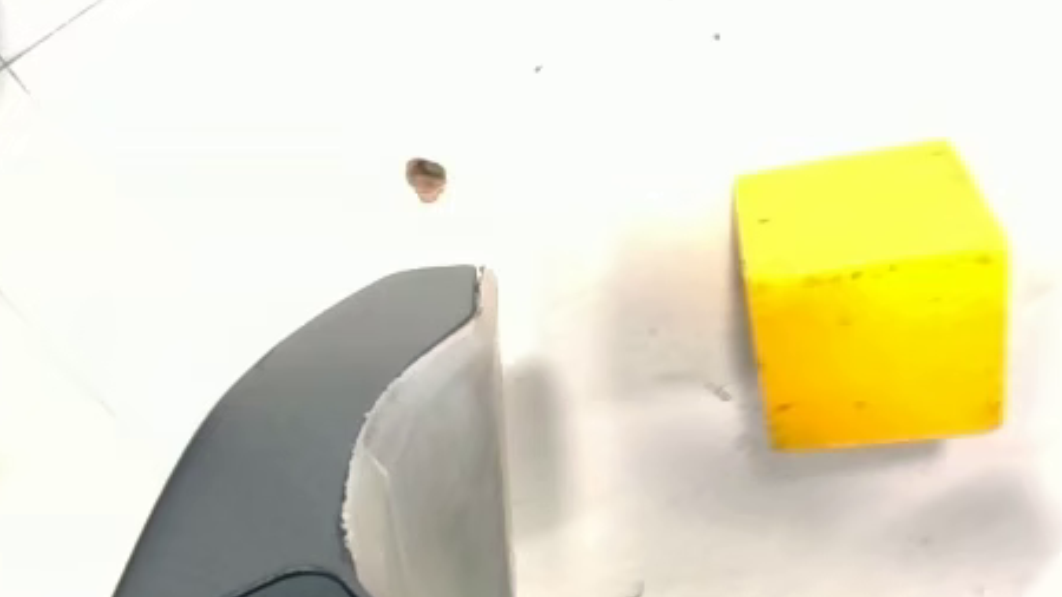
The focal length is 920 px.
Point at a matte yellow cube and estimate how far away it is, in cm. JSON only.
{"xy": [876, 300], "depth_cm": 15.6}
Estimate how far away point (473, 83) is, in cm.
18.5
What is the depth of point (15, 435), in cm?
27.1
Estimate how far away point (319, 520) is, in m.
0.08
